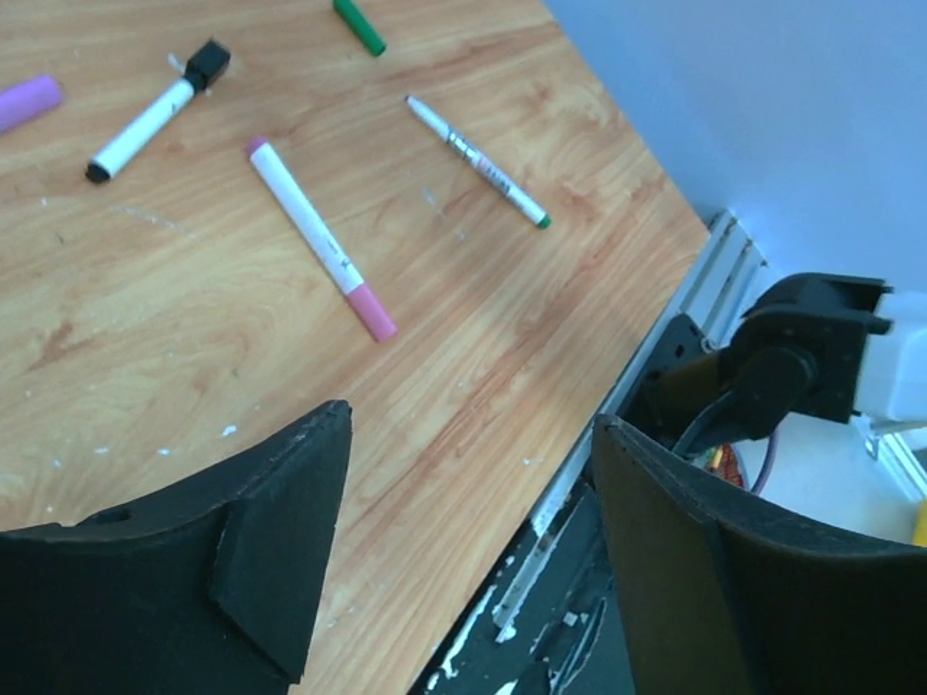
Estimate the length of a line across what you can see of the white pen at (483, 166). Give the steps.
Physical size ≈ 12.9 cm
Opposite edges: (407, 96), (548, 225)
Apparent size = √((548 − 407)² + (225 − 96)²) = 191 px
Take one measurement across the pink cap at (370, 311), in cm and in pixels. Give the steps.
Physical size ≈ 3.1 cm
Opposite edges: (355, 289), (389, 337)
Apparent size = √((389 − 355)² + (337 − 289)²) = 59 px
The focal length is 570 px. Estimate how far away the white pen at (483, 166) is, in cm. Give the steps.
Distance = focal length × physical size ÷ apparent size = 570 × 12.9 ÷ 191 = 38.5 cm
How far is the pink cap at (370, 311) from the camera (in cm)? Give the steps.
Distance = focal length × physical size ÷ apparent size = 570 × 3.1 ÷ 59 = 29.9 cm
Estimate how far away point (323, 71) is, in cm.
34.3
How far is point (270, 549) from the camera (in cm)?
9.3
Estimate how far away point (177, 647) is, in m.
0.067
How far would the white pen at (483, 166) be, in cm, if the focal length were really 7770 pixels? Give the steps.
Distance = focal length × physical size ÷ apparent size = 7770 × 12.9 ÷ 191 = 524.8 cm
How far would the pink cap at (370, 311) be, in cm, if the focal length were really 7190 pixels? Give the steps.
Distance = focal length × physical size ÷ apparent size = 7190 × 3.1 ÷ 59 = 377.8 cm
